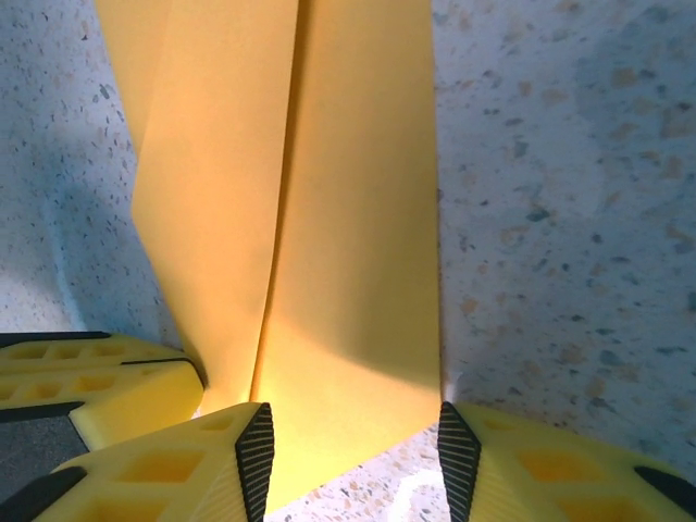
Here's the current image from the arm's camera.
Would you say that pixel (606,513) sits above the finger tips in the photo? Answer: no
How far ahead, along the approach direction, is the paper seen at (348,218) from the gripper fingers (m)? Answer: roughly 0.021 metres
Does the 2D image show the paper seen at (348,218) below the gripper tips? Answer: no
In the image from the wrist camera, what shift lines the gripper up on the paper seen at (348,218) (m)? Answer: 0.002 metres left and 0.040 metres up
